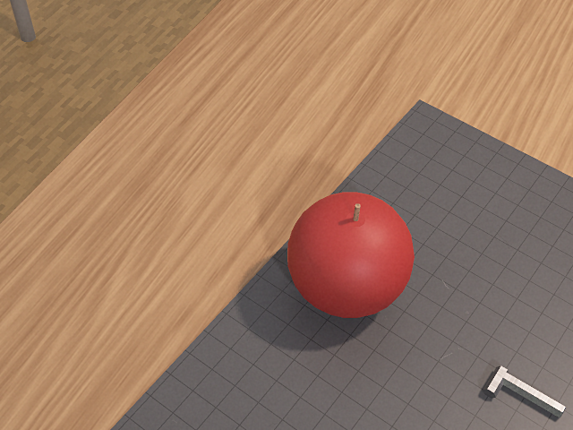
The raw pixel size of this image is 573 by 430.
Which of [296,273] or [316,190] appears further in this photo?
[316,190]

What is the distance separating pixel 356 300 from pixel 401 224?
0.142 feet

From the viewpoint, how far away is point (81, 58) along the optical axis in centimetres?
151.8

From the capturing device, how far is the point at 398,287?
15.53 inches

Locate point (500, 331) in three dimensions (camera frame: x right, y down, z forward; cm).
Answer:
(10.8, 5.9, 42.0)

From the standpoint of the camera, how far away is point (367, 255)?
1.252 ft

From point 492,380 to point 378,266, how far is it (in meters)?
0.08

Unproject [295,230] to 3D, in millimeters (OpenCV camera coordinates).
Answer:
(4, 8, 403)

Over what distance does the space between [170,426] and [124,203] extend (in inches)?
5.41

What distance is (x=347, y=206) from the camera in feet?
1.29

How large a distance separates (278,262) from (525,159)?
165 mm

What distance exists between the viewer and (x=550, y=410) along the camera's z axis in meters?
0.39

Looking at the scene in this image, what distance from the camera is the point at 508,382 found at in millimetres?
397

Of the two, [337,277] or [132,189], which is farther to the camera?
[132,189]

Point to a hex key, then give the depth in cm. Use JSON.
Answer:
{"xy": [522, 390], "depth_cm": 39.4}

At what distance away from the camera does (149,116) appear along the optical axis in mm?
508

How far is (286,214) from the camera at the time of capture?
0.46 meters

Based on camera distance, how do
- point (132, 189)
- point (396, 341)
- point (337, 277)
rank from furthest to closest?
point (132, 189)
point (396, 341)
point (337, 277)
